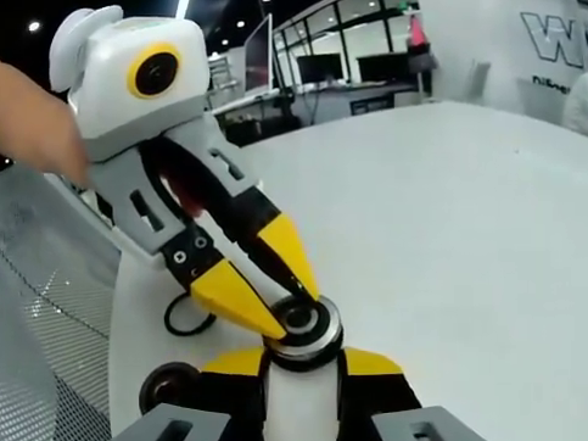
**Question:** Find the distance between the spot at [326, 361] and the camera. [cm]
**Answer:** 11.5 cm

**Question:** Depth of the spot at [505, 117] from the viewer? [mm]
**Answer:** 581 mm

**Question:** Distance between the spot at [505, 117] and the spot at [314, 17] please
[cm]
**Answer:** 396.1 cm

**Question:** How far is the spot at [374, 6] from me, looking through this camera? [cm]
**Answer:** 235.2 cm

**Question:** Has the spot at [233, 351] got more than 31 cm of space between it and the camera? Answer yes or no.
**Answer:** no

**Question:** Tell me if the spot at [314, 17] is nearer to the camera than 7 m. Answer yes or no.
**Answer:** yes

